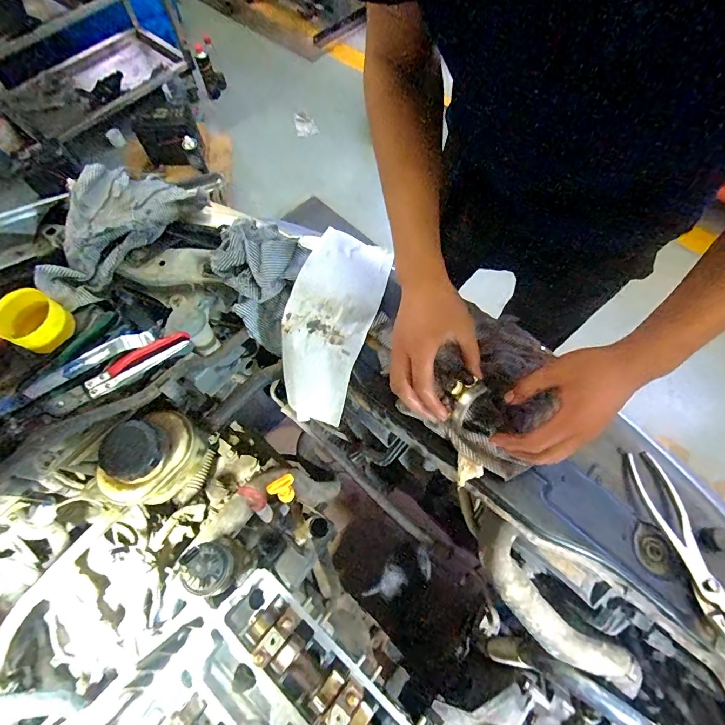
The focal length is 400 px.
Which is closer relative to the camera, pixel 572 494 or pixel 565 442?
pixel 565 442

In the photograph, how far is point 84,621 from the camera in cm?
63.9

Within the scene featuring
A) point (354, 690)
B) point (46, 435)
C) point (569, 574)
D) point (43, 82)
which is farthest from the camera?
point (43, 82)

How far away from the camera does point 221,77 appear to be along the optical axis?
188.6 centimetres

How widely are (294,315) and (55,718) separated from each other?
0.56 m

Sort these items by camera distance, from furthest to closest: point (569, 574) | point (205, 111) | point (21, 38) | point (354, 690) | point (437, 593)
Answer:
point (205, 111) → point (21, 38) → point (437, 593) → point (569, 574) → point (354, 690)

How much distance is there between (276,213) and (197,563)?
1.84 m

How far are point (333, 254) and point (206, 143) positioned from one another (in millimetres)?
1567

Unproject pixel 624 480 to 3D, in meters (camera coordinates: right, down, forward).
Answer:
(0.330, 0.149, 0.499)

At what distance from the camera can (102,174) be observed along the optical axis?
1.959 feet

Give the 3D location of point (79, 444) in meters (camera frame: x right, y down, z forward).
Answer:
(-0.345, 0.101, 0.484)

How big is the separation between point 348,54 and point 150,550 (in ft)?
7.92

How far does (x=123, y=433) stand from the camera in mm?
457

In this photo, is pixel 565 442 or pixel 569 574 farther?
pixel 569 574

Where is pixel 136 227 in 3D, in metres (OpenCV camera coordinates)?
(-0.316, -0.189, 0.554)

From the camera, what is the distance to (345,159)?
2178 millimetres

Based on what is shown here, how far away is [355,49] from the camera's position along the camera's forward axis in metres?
2.04

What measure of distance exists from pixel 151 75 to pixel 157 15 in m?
0.28

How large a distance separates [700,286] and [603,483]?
0.25m

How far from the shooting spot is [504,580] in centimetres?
47.6

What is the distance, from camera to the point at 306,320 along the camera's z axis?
0.55m

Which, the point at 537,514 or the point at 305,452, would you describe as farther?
the point at 305,452

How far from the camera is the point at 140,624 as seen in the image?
542mm
